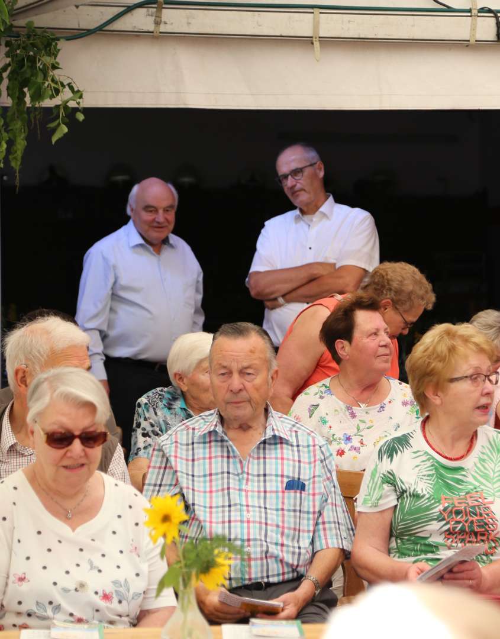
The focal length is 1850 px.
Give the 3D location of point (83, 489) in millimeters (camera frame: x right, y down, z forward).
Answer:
(-512, 522, 5680)

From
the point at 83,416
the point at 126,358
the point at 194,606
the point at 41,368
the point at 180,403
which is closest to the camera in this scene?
the point at 194,606

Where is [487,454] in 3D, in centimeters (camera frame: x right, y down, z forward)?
(84, 48, 650)

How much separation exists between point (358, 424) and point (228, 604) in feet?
7.37

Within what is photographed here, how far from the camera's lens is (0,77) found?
8594 mm

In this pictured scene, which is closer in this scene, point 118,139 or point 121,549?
point 121,549

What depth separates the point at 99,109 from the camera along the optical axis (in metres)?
9.54

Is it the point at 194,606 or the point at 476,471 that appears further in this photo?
the point at 476,471

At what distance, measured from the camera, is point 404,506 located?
635 cm

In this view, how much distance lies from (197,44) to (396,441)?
3329 mm

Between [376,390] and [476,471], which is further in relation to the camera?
[376,390]

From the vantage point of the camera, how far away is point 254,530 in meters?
6.40

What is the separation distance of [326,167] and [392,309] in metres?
1.27

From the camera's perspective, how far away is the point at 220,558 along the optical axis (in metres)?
4.73

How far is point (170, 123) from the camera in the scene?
31.5 feet

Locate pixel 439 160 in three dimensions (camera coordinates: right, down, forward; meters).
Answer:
(1.02, -0.86, 10.00)

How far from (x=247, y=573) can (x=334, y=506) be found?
0.50m

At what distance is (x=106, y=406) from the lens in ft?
18.6

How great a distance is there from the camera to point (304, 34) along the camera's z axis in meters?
9.23

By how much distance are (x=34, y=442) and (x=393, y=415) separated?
2754 millimetres

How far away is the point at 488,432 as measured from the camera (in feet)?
21.9

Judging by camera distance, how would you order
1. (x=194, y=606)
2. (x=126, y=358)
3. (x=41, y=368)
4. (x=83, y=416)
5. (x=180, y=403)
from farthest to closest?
1. (x=126, y=358)
2. (x=180, y=403)
3. (x=41, y=368)
4. (x=83, y=416)
5. (x=194, y=606)

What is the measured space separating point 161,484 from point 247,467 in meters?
0.31
